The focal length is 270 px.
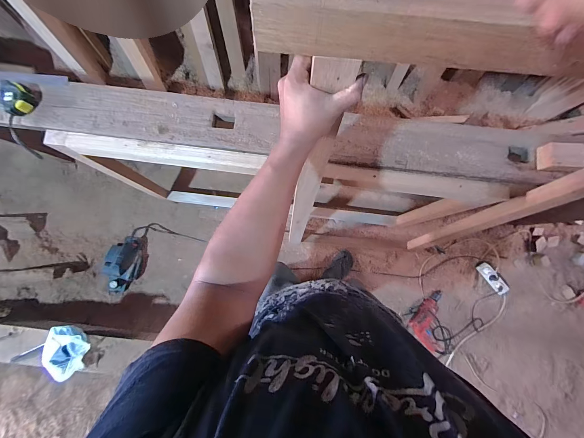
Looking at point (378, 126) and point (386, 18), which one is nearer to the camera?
point (386, 18)

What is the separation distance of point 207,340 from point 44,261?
1391 mm

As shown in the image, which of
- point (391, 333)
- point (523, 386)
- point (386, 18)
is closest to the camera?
point (386, 18)

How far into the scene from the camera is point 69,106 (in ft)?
2.283

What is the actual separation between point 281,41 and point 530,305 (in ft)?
6.070

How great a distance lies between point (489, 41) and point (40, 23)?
1170 mm

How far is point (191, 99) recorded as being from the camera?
0.695 m

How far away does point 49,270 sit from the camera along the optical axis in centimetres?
117.5

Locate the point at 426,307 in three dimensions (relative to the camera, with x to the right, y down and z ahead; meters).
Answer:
(0.676, 0.446, 1.374)

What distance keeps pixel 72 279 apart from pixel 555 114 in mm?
2329

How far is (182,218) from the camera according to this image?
1.402 meters

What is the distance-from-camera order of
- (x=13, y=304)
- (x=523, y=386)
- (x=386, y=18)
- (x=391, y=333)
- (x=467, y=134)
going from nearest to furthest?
(x=386, y=18) → (x=391, y=333) → (x=467, y=134) → (x=13, y=304) → (x=523, y=386)

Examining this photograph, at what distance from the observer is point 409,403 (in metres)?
0.221

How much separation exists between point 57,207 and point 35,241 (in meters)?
0.175

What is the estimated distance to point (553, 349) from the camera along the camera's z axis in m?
1.428

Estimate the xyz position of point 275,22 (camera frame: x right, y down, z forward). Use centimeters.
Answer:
(-1.7, -20.1, 27.9)

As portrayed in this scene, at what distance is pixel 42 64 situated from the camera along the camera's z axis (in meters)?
1.159

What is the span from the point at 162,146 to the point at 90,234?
0.977m

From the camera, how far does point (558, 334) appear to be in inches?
56.50

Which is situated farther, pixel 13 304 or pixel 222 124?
pixel 13 304

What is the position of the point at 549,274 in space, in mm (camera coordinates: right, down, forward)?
(1361, 293, 1443)

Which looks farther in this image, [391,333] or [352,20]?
[391,333]

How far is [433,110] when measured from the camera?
1.286 m
